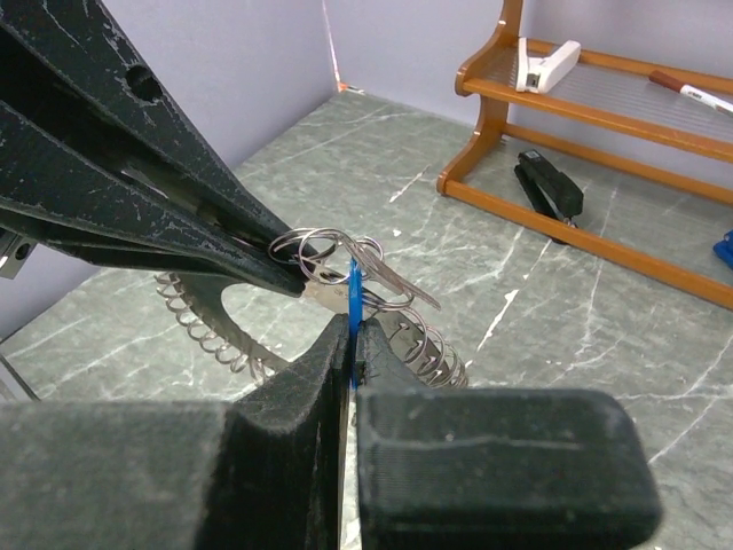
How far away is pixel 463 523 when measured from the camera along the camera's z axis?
2.9cm

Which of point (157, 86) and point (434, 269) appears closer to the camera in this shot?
point (157, 86)

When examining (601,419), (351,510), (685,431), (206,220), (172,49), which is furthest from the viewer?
(172,49)

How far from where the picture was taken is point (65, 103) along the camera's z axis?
0.345ft

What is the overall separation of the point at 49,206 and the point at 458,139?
713 millimetres

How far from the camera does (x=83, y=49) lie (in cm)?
9.6

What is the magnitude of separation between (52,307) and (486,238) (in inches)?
23.41

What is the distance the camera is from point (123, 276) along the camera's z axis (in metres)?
0.628

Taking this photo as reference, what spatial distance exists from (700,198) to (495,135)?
29.6 cm

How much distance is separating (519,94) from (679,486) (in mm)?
428

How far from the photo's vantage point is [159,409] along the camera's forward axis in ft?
0.112

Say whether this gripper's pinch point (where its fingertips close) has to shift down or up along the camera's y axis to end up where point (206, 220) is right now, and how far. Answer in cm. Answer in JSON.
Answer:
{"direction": "up", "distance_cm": 3.3}

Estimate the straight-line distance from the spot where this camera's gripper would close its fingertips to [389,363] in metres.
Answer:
0.049

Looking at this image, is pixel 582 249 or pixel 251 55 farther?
pixel 251 55

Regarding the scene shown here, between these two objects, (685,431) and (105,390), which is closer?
(685,431)

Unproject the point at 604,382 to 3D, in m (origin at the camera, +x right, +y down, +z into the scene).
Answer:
(0.234, 0.113, 0.458)

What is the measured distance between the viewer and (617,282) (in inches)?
21.05

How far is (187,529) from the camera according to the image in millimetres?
29

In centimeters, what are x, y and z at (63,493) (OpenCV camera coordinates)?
(-2.1, 1.5, 3.0)

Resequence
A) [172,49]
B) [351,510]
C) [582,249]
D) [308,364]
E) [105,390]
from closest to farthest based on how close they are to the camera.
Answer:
[351,510], [308,364], [105,390], [582,249], [172,49]

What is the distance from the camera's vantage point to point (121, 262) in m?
0.157

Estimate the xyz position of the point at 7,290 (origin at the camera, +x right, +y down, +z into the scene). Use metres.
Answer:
(-0.482, 0.024, 0.584)

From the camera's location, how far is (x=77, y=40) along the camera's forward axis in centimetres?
9.5

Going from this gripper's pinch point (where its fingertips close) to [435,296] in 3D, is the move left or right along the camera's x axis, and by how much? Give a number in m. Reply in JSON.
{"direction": "right", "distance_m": 0.077}

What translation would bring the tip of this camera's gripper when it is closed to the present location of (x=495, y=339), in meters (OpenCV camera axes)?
(0.137, 0.059, 0.353)

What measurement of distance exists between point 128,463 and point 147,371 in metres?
0.561

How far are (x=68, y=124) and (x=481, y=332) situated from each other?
459 mm
